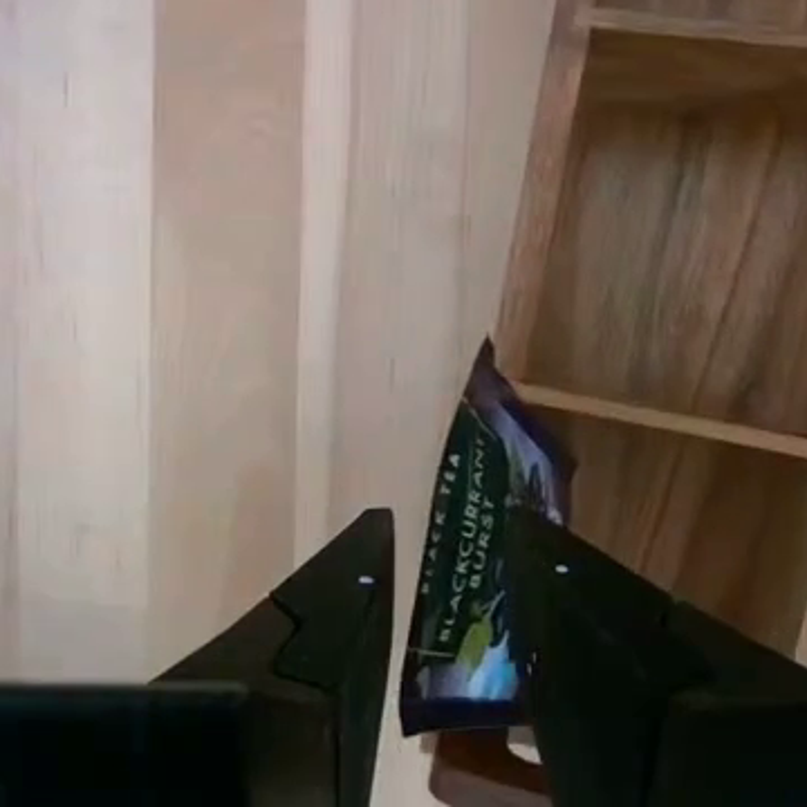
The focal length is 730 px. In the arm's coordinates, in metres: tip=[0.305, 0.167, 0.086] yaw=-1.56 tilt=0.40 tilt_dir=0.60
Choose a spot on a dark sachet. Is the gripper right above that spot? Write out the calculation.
Dark sachet: pixel (507, 469)
Spot straight below the gripper: (479, 506)
Offset right in the picture ≈ 0.006 m
Offset up in the picture ≈ 0.006 m
Picture right, in the arm's axes = (cos(yaw), sin(yaw)) = (cos(-1.56), sin(-1.56)) = (0.011, -1.000)
Picture up, in the arm's axes = (-sin(yaw), cos(yaw)) = (1.000, 0.011)
Move = offset right × picture right + offset up × picture up = 0.006 × (0.011, -1.000) + 0.006 × (1.000, 0.011) = (0.006, -0.006) m
Target = tip + move = (0.305, 0.167) + (0.006, -0.006) = (0.311, 0.161) m
Length of the move = √(0.006² + (-0.006)²) = 0.008 m
Lined up (within 0.02 m)? 0.008 < 0.02, so yes
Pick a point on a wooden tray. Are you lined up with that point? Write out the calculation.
Wooden tray: pixel (752, 131)
Spot straight below the gripper: (479, 506)
Offset right in the picture ≈ 0.062 m
Offset up in the picture ≈ 0.085 m
Picture right, in the arm's axes = (cos(yaw), sin(yaw)) = (cos(-1.56), sin(-1.56)) = (0.011, -1.000)
Picture up, in the arm's axes = (-sin(yaw), cos(yaw)) = (1.000, 0.011)
Move = offset right × picture right + offset up × picture up = 0.062 × (0.011, -1.000) + 0.085 × (1.000, 0.011) = (0.086, -0.061) m
Target = tip + move = (0.305, 0.167) + (0.086, -0.061) = (0.391, 0.106) m
Length of the move = √(0.086² + (-0.061)²) = 0.105 m
Lined up (within 0.02 m)? 0.105 ≥ 0.02, so no
